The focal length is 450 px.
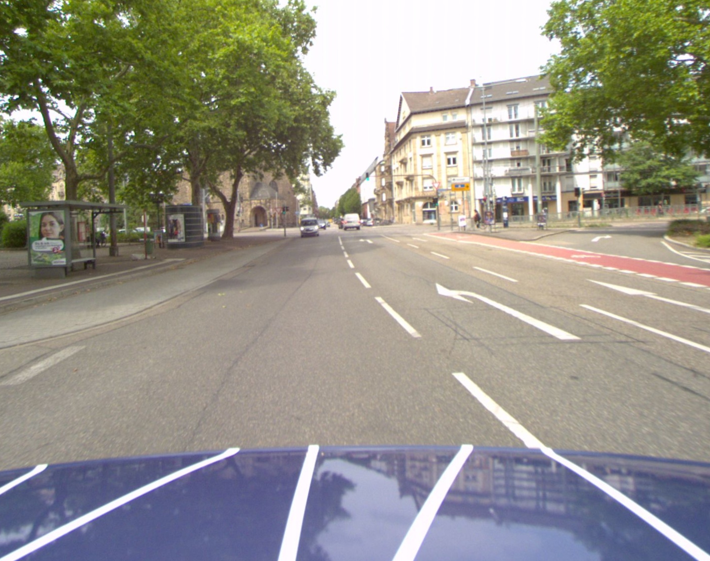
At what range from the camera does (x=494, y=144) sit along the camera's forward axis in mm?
69802

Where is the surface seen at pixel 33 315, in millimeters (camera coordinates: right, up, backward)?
(-6777, -732, -9102)

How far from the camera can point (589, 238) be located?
2506 centimetres

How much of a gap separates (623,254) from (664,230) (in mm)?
16104

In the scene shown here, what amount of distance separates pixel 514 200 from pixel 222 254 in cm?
5935

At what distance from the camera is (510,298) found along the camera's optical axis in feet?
29.8

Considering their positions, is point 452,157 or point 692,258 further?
point 452,157

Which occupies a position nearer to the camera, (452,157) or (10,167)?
(10,167)

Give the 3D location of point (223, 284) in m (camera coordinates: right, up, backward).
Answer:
(-3.97, -0.09, -13.34)

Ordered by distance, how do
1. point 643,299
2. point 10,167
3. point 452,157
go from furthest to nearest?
point 452,157
point 10,167
point 643,299

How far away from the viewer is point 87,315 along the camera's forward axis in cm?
883

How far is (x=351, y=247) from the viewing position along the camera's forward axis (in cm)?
2426

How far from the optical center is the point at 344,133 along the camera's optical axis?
4295cm

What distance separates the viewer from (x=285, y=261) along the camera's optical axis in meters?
19.9

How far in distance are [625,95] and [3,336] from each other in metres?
29.6

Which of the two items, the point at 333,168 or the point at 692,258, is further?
the point at 333,168

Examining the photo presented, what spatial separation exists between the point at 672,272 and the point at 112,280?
15835 mm

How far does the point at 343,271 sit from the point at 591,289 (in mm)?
7277

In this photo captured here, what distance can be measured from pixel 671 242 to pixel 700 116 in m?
10.2

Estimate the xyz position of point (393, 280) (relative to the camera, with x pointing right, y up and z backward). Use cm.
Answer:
(93, 4, -1191)

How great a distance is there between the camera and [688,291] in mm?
9807

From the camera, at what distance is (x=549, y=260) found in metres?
15.6

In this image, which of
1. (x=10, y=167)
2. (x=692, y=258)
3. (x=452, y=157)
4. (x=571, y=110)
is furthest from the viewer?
(x=452, y=157)
